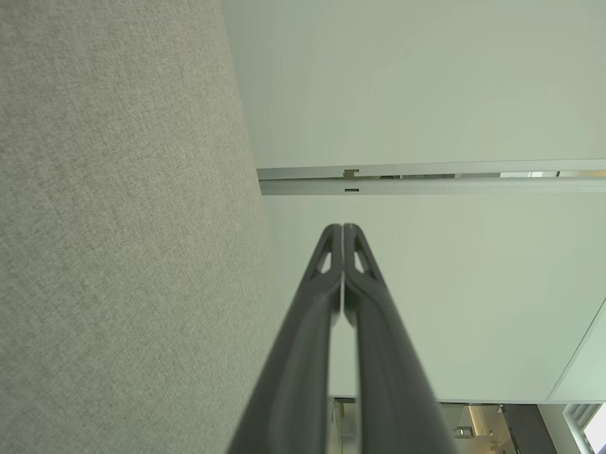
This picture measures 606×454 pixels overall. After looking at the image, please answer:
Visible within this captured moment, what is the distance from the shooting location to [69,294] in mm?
169

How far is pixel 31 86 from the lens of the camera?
14.6cm

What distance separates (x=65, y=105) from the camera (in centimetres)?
16.3

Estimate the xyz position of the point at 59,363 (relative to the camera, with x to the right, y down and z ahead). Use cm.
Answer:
(-12.3, 6.9, 16.3)

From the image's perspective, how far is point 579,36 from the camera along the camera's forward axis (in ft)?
1.627

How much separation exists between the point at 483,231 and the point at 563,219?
192 millimetres

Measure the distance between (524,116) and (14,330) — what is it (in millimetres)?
788

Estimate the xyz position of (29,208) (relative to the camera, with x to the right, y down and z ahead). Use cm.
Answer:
(-12.5, -0.9, 14.9)

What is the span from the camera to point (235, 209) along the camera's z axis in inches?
14.21

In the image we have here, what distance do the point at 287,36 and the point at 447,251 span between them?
632 mm

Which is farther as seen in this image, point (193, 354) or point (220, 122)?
point (220, 122)

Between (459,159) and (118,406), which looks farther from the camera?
(459,159)

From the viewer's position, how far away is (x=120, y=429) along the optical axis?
0.201 meters

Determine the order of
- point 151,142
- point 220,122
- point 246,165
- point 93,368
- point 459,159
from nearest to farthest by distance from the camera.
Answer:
point 93,368 < point 151,142 < point 220,122 < point 246,165 < point 459,159

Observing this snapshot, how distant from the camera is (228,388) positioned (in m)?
0.329

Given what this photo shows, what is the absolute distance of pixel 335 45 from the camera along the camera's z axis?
0.568m

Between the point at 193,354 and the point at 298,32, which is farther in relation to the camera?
the point at 298,32

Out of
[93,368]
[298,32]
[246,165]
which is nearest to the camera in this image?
[93,368]

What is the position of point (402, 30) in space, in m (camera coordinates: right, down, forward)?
(0.185, -0.368, 0.539)

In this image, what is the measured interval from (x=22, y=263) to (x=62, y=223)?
2.6 cm

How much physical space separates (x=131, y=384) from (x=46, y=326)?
76 mm

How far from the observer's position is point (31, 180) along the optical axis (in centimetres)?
14.8

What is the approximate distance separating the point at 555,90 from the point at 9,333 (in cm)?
82.4
